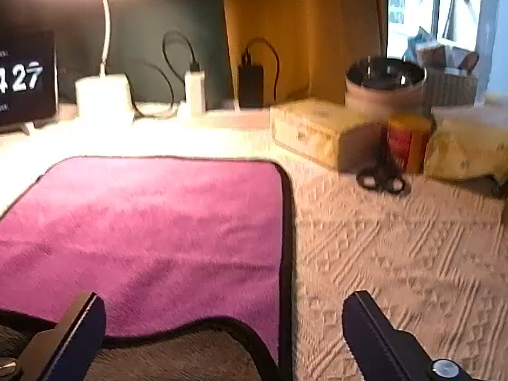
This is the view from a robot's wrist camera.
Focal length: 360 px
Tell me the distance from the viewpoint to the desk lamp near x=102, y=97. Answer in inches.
About 21.7 inches from the camera.
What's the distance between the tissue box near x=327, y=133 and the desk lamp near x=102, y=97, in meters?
The distance is about 0.361 meters.
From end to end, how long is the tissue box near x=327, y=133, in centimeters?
Probably 15.4 centimeters.
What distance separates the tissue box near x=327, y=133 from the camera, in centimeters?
Estimated at 40.5 centimeters.
